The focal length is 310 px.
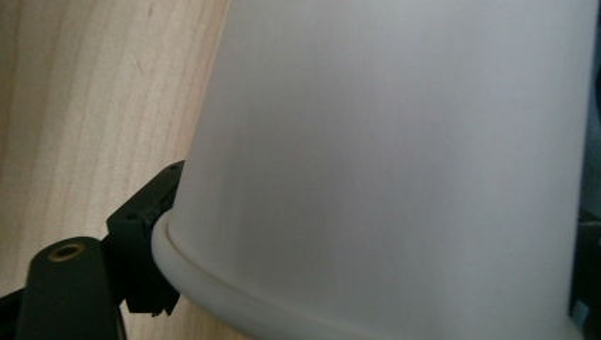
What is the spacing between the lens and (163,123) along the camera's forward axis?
0.129m

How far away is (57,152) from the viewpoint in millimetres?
118

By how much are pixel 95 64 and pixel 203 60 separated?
1.69 inches

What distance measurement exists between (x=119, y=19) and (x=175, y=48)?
0.082ft

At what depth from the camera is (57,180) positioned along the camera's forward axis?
0.117 m

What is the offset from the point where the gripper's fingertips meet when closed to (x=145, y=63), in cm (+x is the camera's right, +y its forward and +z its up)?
(-7.6, 1.7, 5.2)

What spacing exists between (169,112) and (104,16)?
4.8cm

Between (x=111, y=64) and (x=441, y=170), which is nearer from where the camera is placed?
(x=441, y=170)

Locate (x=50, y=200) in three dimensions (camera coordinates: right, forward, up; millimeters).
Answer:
(-95, 116, -12)

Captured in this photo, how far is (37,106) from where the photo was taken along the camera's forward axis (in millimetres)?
118

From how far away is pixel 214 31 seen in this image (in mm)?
138

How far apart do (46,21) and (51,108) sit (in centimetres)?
3.6

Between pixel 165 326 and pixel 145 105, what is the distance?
0.295 ft

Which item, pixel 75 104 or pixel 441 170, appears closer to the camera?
pixel 441 170

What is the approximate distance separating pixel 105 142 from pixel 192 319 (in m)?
0.079

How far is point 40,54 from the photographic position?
0.121 meters

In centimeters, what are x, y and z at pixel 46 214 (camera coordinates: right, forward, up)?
(-9.6, 11.5, -1.7)

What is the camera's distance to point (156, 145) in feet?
0.417

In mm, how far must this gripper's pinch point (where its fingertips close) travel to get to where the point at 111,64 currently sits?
103

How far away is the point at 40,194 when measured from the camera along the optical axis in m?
0.115

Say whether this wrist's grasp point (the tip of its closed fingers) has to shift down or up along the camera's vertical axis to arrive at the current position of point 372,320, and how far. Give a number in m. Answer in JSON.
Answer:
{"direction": "down", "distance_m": 0.018}

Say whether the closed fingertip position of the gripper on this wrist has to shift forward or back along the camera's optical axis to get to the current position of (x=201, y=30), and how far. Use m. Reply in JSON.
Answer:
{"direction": "forward", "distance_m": 0.024}

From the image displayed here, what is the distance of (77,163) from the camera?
0.119m

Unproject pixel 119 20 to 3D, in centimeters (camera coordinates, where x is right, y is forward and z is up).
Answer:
(-7.6, 12.9, 6.3)
